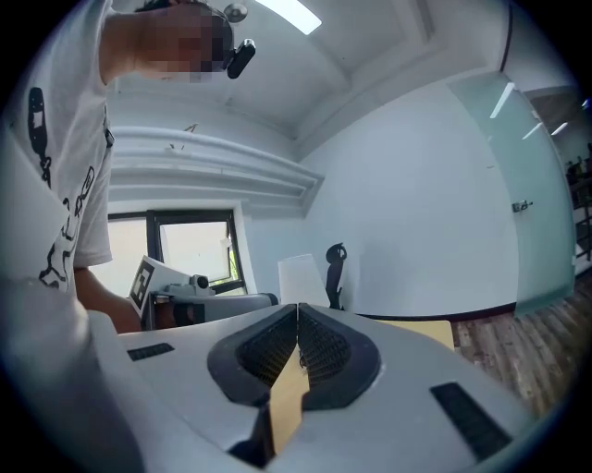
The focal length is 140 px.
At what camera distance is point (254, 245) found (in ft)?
4.864

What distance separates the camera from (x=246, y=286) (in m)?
1.533

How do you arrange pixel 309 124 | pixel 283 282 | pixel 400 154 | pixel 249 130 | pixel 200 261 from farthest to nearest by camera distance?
pixel 309 124 → pixel 249 130 → pixel 200 261 → pixel 400 154 → pixel 283 282

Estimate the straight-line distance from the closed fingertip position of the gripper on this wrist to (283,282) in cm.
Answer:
30.8

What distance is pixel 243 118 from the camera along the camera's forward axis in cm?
168.0

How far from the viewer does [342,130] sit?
1.570 m

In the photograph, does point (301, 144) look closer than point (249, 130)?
No

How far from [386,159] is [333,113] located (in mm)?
1134

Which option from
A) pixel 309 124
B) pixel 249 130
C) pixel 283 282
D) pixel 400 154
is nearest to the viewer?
pixel 283 282

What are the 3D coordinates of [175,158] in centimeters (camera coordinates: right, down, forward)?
(-98.2, -62.9, 83.6)

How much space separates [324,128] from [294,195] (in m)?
1.128

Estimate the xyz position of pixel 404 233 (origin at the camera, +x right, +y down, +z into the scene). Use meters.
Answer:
(1.077, -0.027, 1.198)

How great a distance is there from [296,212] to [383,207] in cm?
120.6

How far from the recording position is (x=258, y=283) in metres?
1.410

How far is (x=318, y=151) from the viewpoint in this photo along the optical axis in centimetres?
189.5

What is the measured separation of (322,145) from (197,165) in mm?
1658

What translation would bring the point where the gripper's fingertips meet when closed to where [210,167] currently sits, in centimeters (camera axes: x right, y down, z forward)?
(-80.6, -69.9, 101.8)

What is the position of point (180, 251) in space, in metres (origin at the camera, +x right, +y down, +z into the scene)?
(-1.299, 0.178, 1.307)

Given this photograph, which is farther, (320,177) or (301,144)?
(301,144)

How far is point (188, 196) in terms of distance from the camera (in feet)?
3.706

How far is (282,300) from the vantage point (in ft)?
1.323

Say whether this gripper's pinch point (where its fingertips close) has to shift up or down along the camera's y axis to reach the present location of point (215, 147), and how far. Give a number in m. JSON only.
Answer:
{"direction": "up", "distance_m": 0.748}

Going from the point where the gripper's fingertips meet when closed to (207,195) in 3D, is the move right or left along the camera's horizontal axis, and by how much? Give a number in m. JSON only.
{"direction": "left", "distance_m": 0.906}

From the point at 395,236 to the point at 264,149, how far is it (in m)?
2.029

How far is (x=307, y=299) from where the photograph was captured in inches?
14.68

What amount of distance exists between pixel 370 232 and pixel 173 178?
6.960 feet
